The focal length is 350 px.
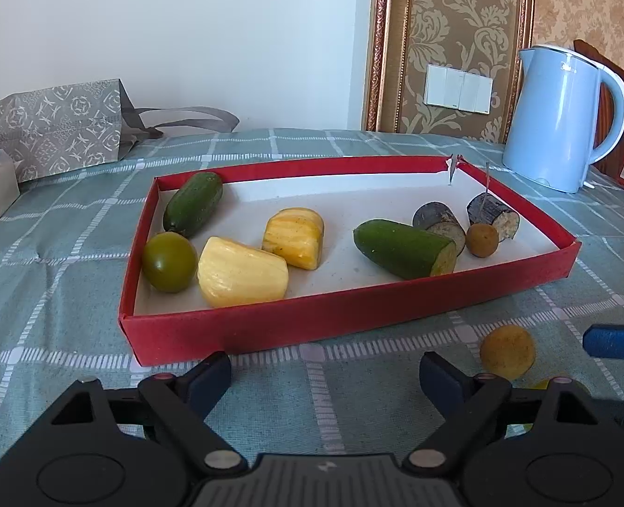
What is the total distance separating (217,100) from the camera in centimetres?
67.7

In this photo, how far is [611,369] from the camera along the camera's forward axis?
15.5cm

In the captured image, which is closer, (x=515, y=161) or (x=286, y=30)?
(x=515, y=161)

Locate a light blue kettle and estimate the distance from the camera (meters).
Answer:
[563, 117], 0.408 meters

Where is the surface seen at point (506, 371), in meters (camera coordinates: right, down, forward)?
(0.096, 0.058, 0.146)

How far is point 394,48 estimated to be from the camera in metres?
0.589

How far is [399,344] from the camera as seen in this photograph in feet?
0.587

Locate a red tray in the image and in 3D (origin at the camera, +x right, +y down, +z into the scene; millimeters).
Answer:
(283, 322), at (-13, 32, 157)

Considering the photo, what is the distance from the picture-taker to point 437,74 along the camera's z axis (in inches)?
24.94

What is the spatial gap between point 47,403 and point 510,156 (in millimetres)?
640

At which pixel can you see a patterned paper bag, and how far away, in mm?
[50, 126], 360 mm

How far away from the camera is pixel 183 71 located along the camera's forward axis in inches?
24.75

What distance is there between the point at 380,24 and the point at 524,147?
13.84 inches

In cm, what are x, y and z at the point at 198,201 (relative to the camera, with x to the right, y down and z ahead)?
(-8.7, -4.1, 25.6)

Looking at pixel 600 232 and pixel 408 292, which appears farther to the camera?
pixel 600 232

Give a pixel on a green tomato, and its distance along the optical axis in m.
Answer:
(169,262), 0.187 m

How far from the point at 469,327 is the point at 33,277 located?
313 millimetres

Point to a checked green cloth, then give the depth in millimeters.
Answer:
(50, 313), 178 millimeters

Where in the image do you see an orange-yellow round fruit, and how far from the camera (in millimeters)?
(508, 351), 146 millimeters

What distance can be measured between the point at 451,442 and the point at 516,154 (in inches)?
21.99

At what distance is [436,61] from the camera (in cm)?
62.1

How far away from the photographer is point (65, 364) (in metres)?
0.148

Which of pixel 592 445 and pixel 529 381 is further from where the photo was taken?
pixel 529 381
